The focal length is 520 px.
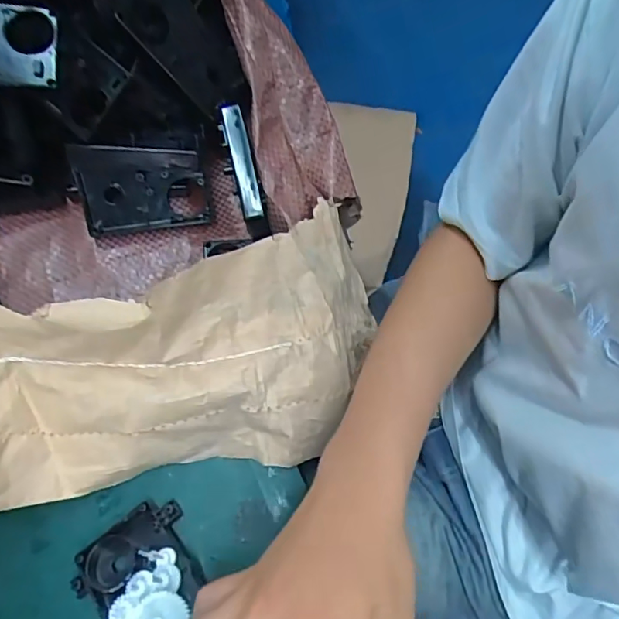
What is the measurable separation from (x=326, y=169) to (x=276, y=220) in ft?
0.20

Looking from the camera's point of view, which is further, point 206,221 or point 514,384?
point 206,221

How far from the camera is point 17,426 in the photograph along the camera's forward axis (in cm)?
35.8

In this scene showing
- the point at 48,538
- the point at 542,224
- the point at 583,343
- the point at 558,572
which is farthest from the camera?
the point at 558,572

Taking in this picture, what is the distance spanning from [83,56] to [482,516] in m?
0.50

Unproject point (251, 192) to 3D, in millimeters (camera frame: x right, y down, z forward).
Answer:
(-45, -92, 406)

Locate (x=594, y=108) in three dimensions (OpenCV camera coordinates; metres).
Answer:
(0.144, -0.101, 0.261)

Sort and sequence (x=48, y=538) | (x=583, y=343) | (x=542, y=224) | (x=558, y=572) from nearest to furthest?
1. (x=583, y=343)
2. (x=542, y=224)
3. (x=48, y=538)
4. (x=558, y=572)

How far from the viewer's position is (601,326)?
0.27m

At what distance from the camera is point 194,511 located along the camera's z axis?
38.8 cm

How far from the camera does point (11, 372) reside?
14.34 inches

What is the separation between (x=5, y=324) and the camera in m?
0.34

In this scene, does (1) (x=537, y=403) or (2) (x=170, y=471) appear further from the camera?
(2) (x=170, y=471)

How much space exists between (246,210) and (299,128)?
0.278ft

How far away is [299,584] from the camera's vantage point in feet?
0.85

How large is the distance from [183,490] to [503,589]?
296mm

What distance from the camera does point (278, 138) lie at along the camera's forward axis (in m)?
0.42

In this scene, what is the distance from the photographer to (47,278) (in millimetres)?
434

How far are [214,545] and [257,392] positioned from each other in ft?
0.40

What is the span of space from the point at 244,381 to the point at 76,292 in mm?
176

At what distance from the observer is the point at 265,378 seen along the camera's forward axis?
0.37 metres

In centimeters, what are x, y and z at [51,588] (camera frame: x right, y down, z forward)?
(-18.2, 19.6, 36.5)

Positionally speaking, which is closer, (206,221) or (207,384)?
(207,384)
